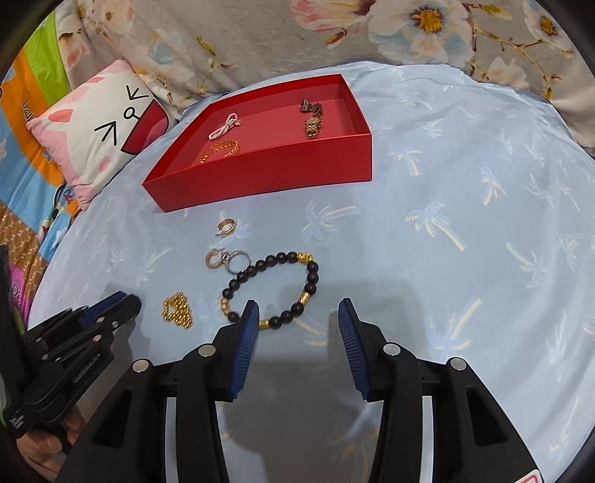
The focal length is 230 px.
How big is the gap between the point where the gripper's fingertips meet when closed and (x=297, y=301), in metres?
0.02

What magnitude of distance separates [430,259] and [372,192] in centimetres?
8.0

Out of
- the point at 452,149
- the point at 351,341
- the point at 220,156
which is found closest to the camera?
the point at 351,341

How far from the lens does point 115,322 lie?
0.432 feet

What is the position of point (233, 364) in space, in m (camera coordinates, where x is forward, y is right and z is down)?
(0.075, -0.024, 0.042)

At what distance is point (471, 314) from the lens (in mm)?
113

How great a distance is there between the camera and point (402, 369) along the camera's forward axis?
65mm

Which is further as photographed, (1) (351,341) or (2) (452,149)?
(2) (452,149)

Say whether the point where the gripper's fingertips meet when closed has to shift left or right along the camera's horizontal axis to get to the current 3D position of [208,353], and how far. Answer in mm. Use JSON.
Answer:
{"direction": "left", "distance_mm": 35}

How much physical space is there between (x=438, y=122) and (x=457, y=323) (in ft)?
0.87

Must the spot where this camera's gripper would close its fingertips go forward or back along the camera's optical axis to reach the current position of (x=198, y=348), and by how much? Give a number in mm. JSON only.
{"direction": "back", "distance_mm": 52}

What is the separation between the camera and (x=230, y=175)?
0.20 meters

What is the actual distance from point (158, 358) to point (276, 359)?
9.7 cm

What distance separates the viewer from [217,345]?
85mm

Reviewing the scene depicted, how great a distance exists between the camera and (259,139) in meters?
0.29

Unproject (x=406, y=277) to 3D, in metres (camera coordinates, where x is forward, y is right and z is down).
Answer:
(0.141, 0.071, 0.018)

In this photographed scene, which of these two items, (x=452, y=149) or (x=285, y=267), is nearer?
(x=285, y=267)

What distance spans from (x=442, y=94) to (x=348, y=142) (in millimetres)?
274

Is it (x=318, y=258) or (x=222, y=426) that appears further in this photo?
(x=318, y=258)

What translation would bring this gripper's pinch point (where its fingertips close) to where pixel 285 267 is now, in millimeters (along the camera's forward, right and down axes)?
(37, -11, -24)

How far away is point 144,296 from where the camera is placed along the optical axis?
0.584ft

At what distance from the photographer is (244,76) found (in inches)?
16.93

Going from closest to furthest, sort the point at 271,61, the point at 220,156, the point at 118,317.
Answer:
1. the point at 118,317
2. the point at 220,156
3. the point at 271,61

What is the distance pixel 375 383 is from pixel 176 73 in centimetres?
71.0

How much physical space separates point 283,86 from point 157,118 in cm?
40.7

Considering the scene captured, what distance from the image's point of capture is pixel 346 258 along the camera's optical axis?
16.0cm

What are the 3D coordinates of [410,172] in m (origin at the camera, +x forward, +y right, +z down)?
(0.198, 0.109, -0.076)
